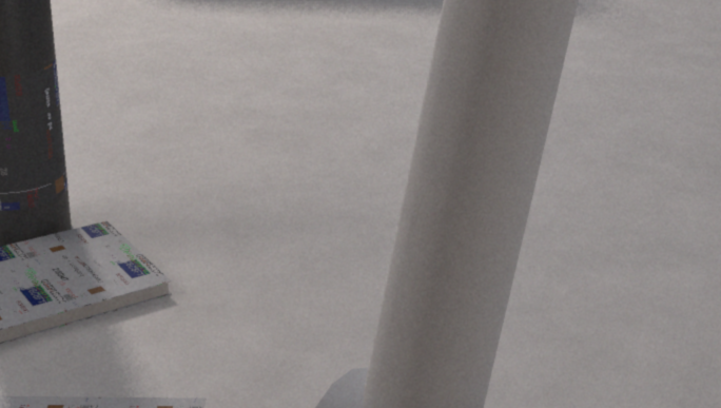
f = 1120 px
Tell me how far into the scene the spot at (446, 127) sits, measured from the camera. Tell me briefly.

14.1 inches from the camera.

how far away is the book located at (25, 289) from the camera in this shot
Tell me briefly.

About 33.6 inches from the camera.

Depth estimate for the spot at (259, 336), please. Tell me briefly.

Roughly 32.5 inches from the viewpoint.

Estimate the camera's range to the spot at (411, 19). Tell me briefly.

I'd estimate 63.0 inches.

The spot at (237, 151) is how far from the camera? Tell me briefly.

Approximately 45.1 inches.

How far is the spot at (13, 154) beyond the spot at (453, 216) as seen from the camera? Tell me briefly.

Approximately 21.1 inches.

